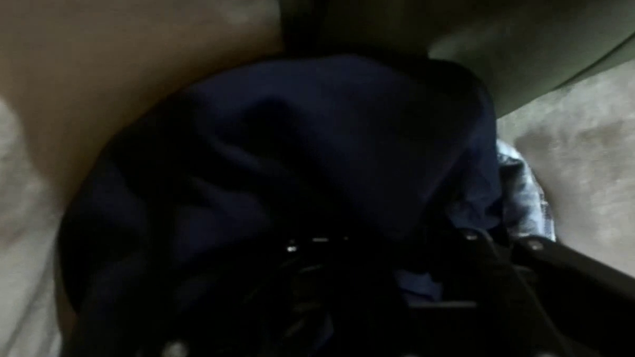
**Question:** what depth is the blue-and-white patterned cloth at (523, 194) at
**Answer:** Approximately 17.9 centimeters.

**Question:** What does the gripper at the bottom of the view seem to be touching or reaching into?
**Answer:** Dark navy fabric

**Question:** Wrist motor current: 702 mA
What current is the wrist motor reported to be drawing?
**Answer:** 702 mA

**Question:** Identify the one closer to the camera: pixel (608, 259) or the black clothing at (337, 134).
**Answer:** The black clothing at (337, 134) is closer to the camera.

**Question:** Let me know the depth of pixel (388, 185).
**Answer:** I'd say 12.7 centimeters.

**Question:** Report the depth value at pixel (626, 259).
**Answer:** The camera is 19.9 centimeters from pixel (626, 259).

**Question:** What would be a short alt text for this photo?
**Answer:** Dark bundled fabric seen by a gripper

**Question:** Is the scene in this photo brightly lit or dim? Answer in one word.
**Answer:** Dim

